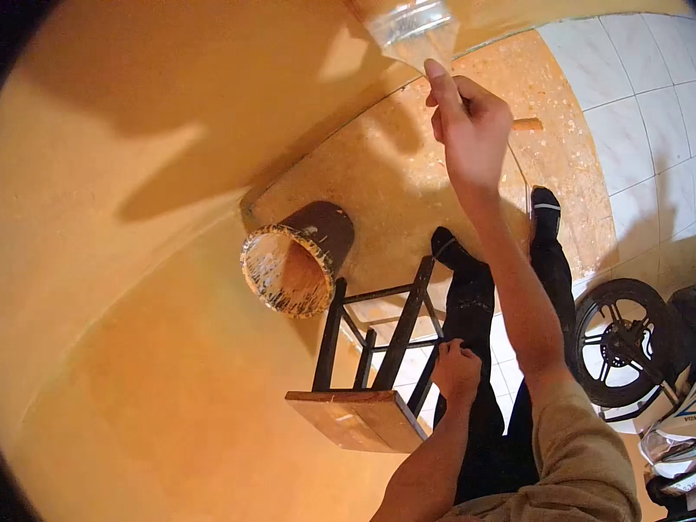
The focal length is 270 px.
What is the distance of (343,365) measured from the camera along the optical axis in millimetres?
1166

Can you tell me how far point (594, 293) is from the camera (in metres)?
0.721

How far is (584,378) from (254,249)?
4.010 ft

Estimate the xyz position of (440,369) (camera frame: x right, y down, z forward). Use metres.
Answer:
(0.176, 0.211, 0.467)

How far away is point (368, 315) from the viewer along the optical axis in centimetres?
110.9

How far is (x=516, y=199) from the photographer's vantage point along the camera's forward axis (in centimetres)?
69.8

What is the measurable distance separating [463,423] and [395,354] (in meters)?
0.284

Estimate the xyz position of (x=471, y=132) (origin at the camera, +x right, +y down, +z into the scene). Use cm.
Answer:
(9.3, -10.2, 17.5)

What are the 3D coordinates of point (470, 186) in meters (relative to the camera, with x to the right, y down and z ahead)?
(0.101, -0.063, 0.202)

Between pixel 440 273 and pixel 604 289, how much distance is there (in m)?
0.738

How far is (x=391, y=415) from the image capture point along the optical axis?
0.501 metres

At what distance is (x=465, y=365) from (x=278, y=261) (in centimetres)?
65.7

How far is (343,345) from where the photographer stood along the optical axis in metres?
1.204

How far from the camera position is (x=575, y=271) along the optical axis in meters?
0.696

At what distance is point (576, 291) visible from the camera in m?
0.729

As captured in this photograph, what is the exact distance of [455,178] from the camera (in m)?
0.203
